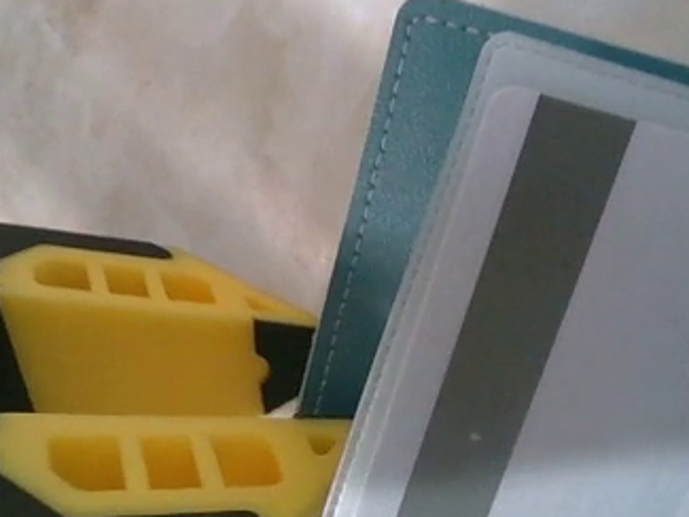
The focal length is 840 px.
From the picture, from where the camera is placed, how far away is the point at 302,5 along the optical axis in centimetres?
18.7

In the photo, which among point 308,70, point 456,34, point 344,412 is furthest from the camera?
point 308,70

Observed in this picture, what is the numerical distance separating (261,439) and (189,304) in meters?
0.038

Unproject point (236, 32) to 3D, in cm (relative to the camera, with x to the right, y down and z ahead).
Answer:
(-2.6, -5.5, 20.1)

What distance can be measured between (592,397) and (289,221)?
98 millimetres

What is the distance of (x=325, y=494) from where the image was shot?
12.2 centimetres

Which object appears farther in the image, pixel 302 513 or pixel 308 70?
pixel 308 70

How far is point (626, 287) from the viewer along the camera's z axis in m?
0.103

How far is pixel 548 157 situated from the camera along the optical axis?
0.325ft

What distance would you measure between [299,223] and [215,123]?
0.038m

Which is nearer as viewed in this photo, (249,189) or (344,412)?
(344,412)

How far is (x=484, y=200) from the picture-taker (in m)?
0.100

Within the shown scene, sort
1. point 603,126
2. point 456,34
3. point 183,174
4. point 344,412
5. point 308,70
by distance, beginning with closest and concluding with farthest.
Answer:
point 603,126, point 456,34, point 344,412, point 308,70, point 183,174

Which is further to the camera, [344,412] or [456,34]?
[344,412]

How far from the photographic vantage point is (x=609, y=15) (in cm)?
14.0

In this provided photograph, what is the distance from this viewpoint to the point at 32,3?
0.263 meters

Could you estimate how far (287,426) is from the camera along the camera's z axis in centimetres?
13.2

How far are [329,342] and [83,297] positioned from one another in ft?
0.148

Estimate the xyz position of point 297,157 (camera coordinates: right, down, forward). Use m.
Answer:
(-0.011, -0.023, 0.188)

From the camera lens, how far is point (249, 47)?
198mm

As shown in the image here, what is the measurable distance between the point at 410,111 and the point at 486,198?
3.1 cm

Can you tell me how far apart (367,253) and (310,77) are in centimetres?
6.5

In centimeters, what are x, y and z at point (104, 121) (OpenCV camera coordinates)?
(-6.9, -3.9, 23.8)
